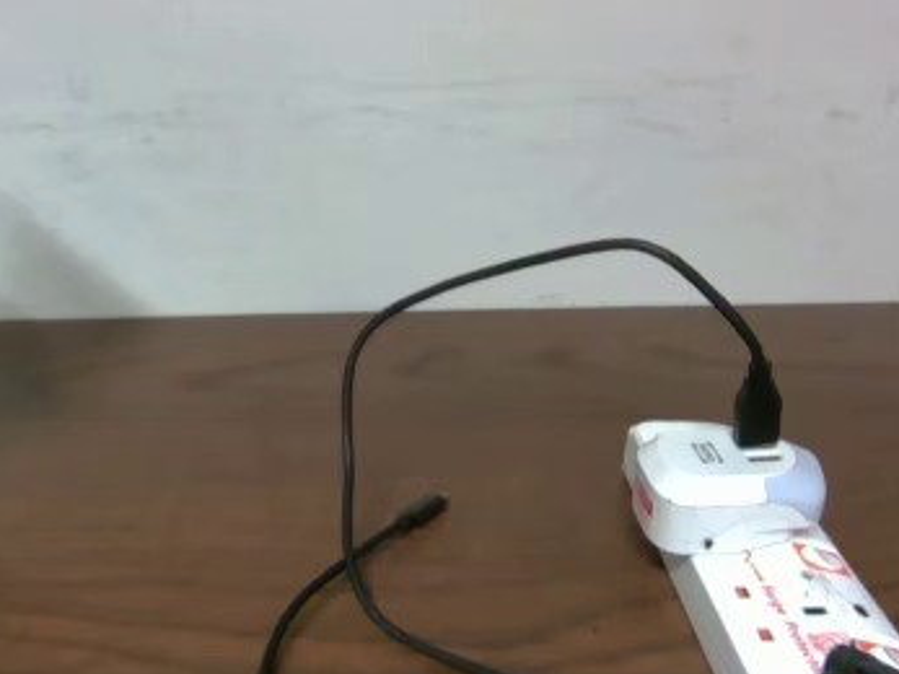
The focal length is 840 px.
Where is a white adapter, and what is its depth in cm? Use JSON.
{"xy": [726, 501], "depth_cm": 32.6}
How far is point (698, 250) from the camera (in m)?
0.580
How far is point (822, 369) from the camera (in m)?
0.511
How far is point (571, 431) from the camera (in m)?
0.459
